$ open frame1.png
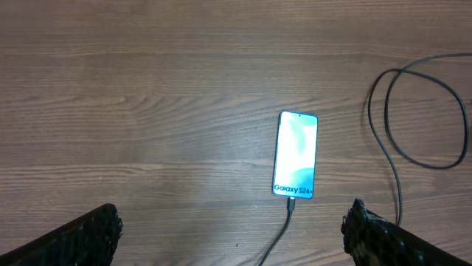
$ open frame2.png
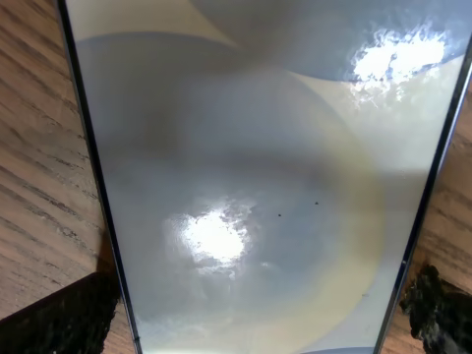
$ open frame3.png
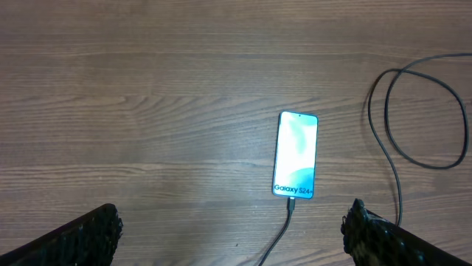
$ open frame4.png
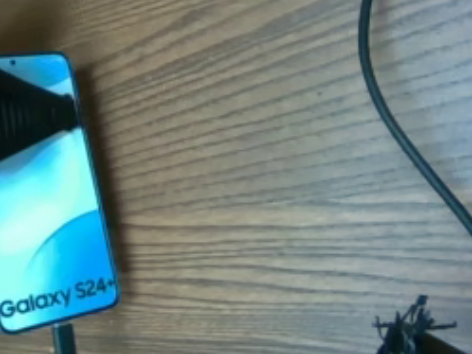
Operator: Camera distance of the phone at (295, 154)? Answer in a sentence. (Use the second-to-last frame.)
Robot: The distance from the camera to the phone at (295, 154) is 0.445 m.
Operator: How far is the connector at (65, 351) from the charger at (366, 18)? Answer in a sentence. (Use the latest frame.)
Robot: The Euclidean distance from the connector at (65, 351) to the charger at (366, 18) measures 0.254 m.
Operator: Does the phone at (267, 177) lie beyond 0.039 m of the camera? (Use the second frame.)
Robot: yes
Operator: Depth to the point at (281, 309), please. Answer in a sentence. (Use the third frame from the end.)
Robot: The camera is separated from the point at (281, 309) by 0.093 m.
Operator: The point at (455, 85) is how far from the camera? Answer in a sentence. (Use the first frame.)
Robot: Along the camera's viewing axis, the point at (455, 85) is 0.525 m out.
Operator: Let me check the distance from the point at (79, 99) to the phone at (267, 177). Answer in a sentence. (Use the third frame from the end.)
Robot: Measured point to point, the point at (79, 99) and the phone at (267, 177) are 0.045 m apart.
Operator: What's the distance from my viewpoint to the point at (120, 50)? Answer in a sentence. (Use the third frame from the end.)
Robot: The picture puts the point at (120, 50) at a depth of 0.064 m.
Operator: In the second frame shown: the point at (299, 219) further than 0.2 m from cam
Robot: no
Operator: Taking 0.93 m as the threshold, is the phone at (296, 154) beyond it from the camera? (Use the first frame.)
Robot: no
